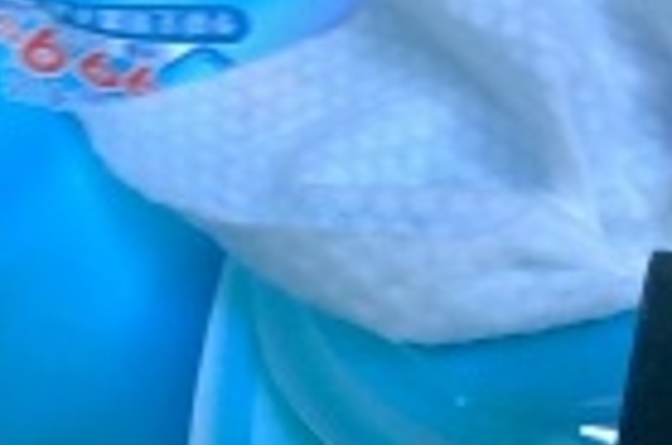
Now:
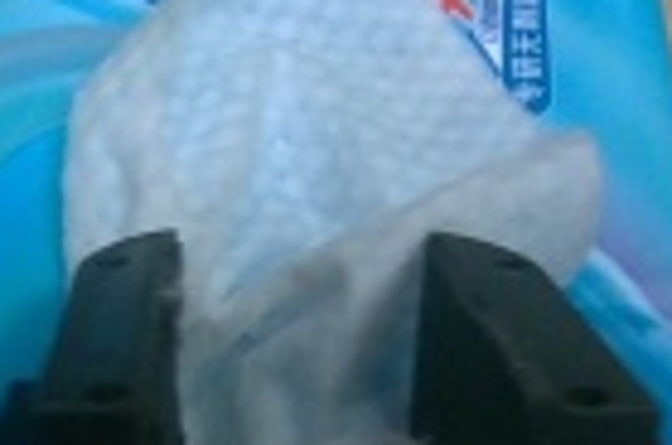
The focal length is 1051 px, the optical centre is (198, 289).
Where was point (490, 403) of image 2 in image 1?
on the gripper
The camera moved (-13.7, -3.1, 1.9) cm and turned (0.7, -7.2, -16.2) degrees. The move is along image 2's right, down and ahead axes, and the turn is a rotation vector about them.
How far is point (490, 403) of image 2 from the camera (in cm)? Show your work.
Match in image 1: it moves with the camera, so can't triangulate
Depth ≈ 8.0 cm
